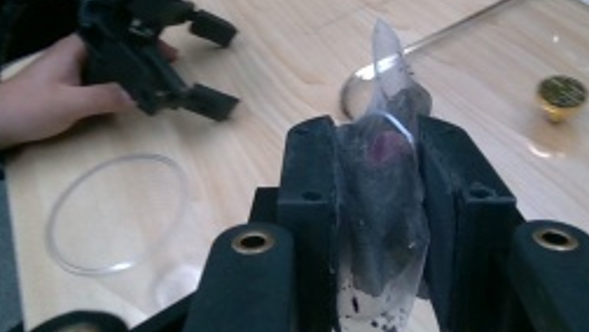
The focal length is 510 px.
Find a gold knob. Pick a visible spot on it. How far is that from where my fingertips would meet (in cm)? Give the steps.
Where the fingertips would meet: at (368, 151), depth ≈ 11.2 cm
Gold knob: at (562, 92), depth ≈ 34.3 cm
Ahead = object depth − fingertip depth = 34.3 − 11.2 = 23.1 cm
Right of the fingertips ≈ 14.9 cm
Down from the fingertips ≈ -2.6 cm
Straight-line distance = √(ahead² + right² + down²) = √(23.1² + 14.9² + (-2.6)²) = 27.6 cm
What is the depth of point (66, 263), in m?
0.339
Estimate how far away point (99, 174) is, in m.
0.390
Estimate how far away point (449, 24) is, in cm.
45.3
